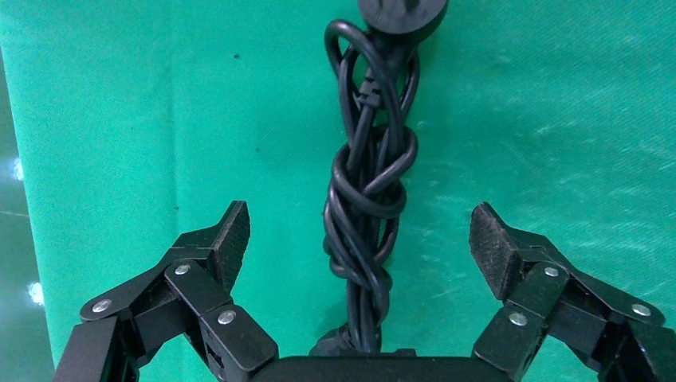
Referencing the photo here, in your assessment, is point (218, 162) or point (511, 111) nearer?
point (511, 111)

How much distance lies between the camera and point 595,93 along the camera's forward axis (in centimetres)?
15.0

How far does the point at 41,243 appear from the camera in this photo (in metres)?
0.28

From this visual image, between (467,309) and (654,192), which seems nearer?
(654,192)

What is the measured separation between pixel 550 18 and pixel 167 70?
8.07 inches

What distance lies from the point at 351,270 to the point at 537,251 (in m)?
0.08

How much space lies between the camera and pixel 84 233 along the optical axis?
0.26 meters

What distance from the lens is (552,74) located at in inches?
6.03

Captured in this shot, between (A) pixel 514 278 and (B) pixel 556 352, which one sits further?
(B) pixel 556 352

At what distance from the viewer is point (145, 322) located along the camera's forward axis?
0.10m

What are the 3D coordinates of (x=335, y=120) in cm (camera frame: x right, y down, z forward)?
(-0.2, -4.0, 18.6)

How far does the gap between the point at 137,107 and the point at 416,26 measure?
0.18m

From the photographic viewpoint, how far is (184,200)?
0.747ft

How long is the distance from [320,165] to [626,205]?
5.85 inches

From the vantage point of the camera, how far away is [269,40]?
0.611 ft

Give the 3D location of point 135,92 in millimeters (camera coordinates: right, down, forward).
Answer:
(-129, -65, 219)

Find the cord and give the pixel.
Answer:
[367,207]

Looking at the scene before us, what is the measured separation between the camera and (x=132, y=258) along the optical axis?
25.4 cm
